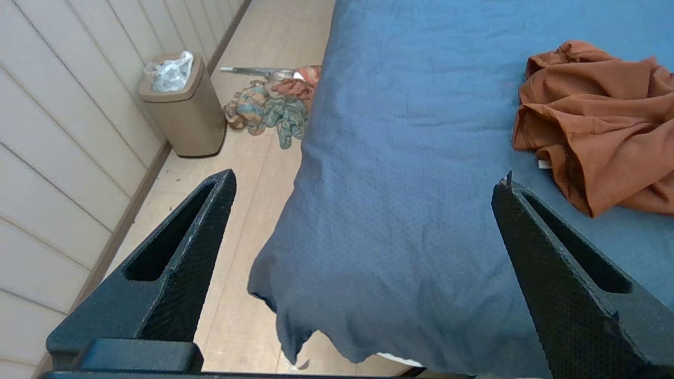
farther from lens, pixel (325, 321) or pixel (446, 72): pixel (446, 72)
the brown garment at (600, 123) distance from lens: 0.41 metres
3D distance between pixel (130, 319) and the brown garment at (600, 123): 0.51 metres
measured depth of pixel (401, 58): 0.59 metres
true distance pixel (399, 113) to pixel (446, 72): 0.13 metres
